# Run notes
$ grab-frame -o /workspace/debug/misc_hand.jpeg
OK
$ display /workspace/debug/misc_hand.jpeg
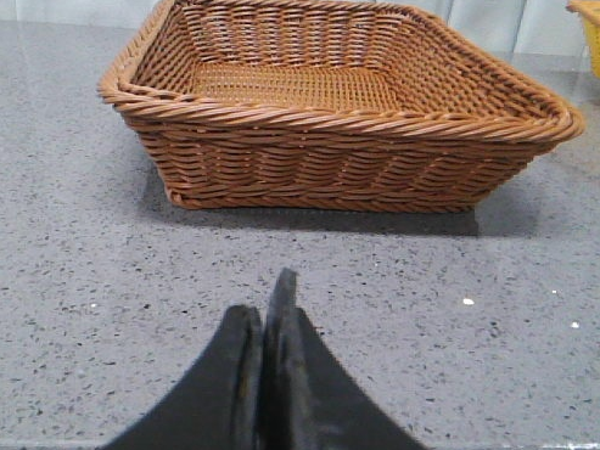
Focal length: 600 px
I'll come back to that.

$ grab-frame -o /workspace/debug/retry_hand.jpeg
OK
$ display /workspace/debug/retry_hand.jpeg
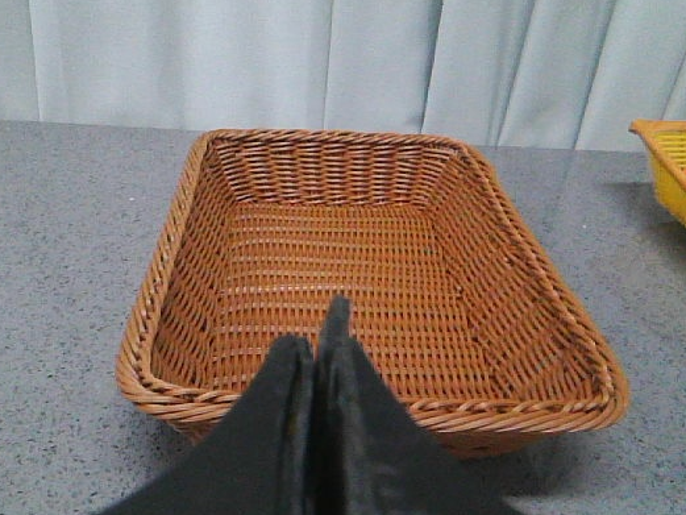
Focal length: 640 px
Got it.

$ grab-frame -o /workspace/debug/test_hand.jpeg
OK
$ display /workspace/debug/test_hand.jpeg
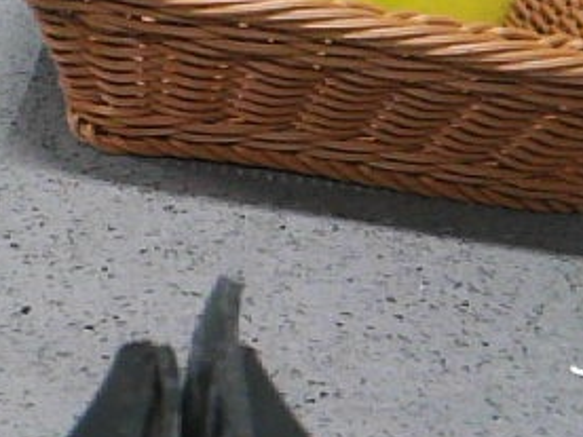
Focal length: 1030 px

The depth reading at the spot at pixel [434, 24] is 279 millimeters.
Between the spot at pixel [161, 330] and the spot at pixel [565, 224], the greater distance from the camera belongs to the spot at pixel [565, 224].
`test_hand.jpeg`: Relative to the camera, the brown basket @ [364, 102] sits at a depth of 296 millimeters.
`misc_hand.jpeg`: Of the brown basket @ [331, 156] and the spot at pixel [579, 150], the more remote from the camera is the spot at pixel [579, 150].
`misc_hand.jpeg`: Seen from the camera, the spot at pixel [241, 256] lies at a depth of 282 millimeters.
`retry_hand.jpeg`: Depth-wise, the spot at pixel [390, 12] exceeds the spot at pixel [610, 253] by 113 millimeters.
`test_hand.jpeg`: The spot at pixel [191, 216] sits 295 millimeters from the camera.
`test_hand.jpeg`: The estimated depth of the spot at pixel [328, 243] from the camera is 298 millimeters.
